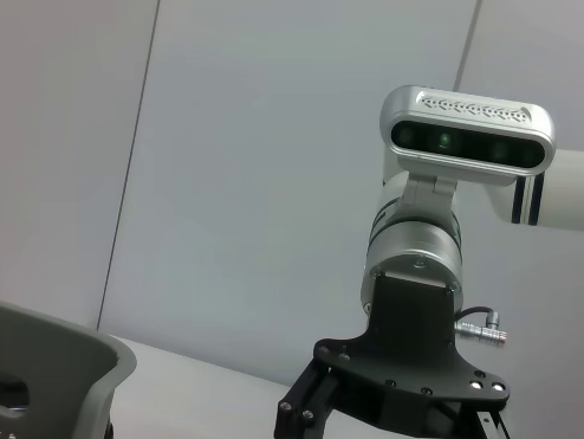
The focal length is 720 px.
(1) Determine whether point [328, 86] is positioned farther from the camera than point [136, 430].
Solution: yes
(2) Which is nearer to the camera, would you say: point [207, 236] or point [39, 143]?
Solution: point [39, 143]
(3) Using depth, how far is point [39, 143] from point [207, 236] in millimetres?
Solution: about 280 mm
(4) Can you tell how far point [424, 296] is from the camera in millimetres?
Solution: about 371 mm
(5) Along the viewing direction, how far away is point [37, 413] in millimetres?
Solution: about 405 mm
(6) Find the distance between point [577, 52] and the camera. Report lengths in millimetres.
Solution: about 826 mm
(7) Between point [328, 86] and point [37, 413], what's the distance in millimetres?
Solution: about 575 mm
